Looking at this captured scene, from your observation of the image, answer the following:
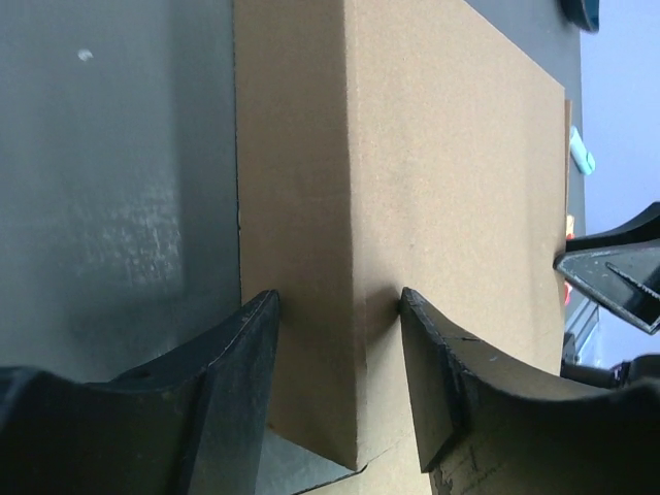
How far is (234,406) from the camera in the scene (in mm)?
88

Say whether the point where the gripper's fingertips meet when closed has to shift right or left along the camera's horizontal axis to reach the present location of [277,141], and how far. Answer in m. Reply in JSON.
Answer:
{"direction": "left", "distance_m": 0.022}

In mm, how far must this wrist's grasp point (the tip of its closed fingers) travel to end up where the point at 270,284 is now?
27

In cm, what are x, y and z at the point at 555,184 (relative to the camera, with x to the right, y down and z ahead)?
(16.3, -4.7, 29.5)

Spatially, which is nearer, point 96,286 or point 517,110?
point 96,286

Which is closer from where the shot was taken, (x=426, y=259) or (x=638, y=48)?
(x=426, y=259)

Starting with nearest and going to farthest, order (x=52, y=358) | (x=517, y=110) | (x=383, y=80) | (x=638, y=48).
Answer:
(x=52, y=358), (x=383, y=80), (x=517, y=110), (x=638, y=48)

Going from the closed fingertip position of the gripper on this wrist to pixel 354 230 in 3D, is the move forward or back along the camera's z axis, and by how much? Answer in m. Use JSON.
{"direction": "back", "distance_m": 0.020}

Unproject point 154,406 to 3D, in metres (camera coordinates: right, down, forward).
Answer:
(-0.023, 0.020, 0.052)

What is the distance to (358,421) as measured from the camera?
0.134 meters

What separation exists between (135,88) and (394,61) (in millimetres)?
90

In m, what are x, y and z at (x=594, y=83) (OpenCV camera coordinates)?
(0.418, -0.266, 0.642)

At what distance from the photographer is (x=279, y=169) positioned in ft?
0.480

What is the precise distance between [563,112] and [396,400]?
0.270 m

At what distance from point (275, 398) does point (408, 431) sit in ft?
0.180

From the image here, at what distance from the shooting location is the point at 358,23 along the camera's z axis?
13.1 cm

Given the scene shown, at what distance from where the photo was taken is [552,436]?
47mm

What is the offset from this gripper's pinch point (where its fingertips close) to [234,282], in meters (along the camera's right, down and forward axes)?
(-0.042, -0.005, 0.015)

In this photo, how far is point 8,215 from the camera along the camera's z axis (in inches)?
4.33

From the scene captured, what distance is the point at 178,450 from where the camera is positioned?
0.061m

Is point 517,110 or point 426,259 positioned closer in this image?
point 426,259

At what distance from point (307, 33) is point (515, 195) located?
0.525 ft

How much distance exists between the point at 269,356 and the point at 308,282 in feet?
0.094

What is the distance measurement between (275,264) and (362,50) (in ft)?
0.264

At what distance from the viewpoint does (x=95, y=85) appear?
0.125 meters

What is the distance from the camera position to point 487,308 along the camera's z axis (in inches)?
8.28

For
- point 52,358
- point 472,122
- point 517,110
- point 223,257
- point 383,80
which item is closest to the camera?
point 52,358
